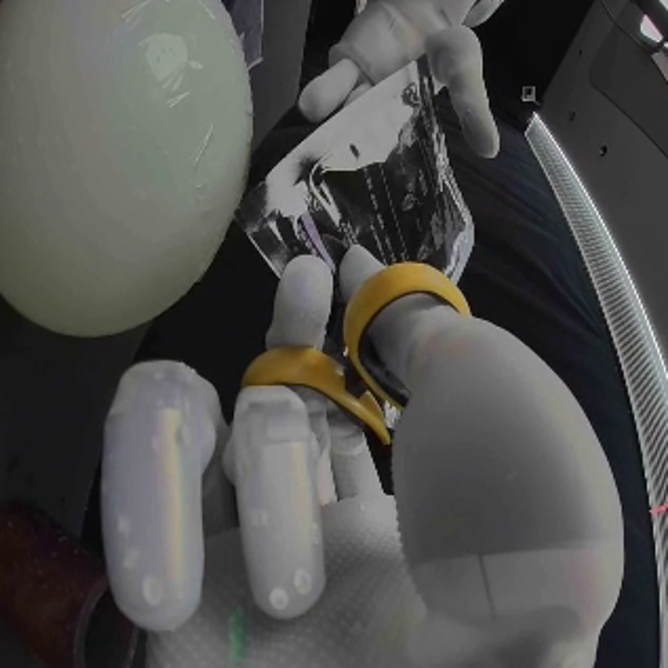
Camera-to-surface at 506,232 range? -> 1158 mm
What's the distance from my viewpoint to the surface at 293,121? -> 1228 mm
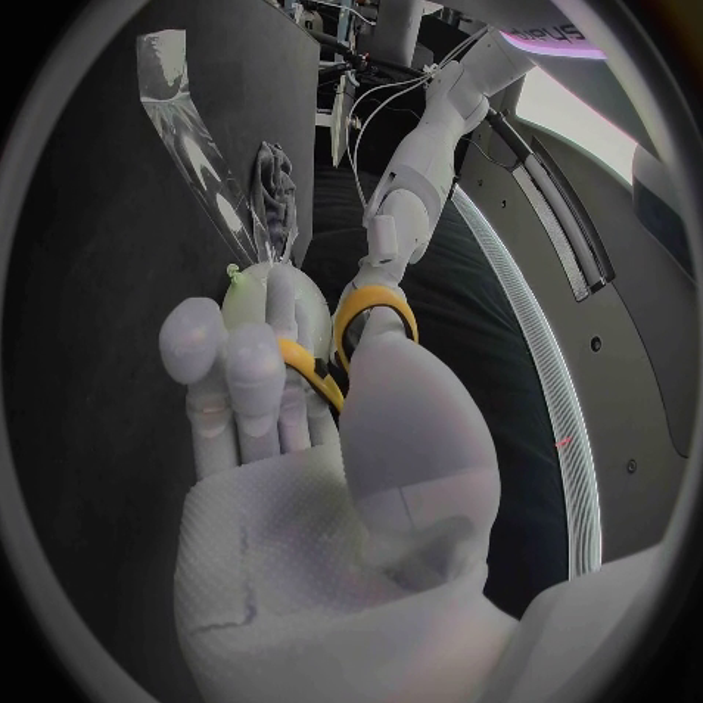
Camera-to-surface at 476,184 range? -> 1778 mm
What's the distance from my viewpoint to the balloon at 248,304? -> 198 mm
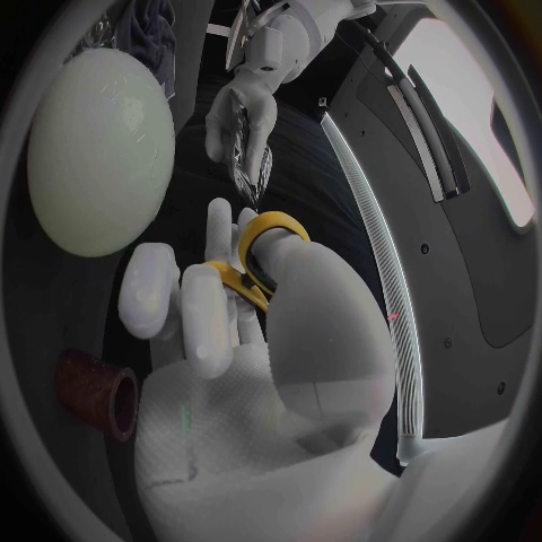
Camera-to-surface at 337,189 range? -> 1407 mm
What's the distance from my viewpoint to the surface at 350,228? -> 1258 mm
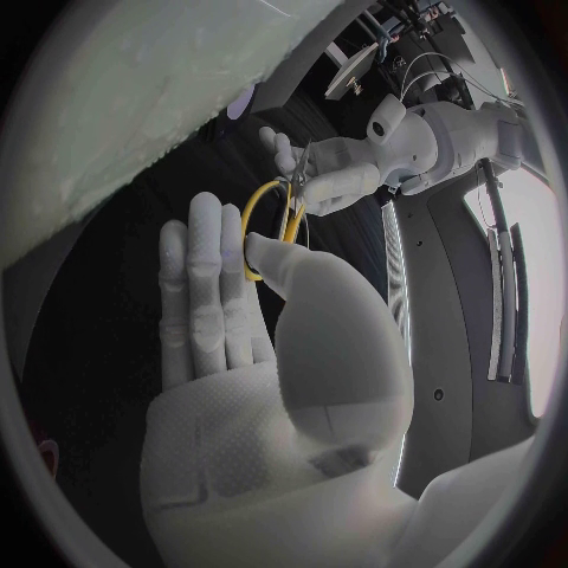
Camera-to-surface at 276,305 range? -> 626 mm
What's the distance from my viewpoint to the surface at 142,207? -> 367 mm
